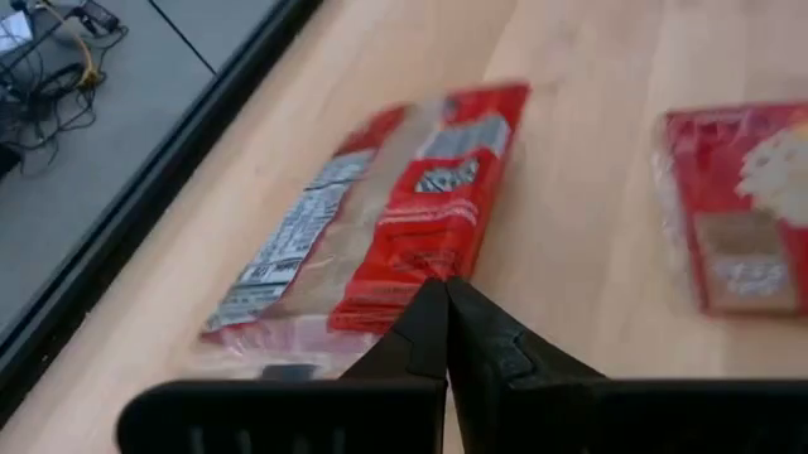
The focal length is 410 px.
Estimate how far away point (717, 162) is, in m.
0.187
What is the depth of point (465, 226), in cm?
15.3
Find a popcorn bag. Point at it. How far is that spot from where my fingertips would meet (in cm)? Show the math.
Where the fingertips would meet: pixel (445, 302), depth ≈ 11.0 cm
Popcorn bag: pixel (380, 231), depth ≈ 16.7 cm
Forward = object depth - fingertip depth = 16.7 - 11.0 = 5.7 cm
Right of the fingertips ≈ -2.1 cm
Down from the fingertips ≈ -1.9 cm
Straight-line distance = √(forward² + right² + down²) = √(5.7² + (-2.1)² + (-1.9)²) = 6.4 cm
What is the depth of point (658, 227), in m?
0.188
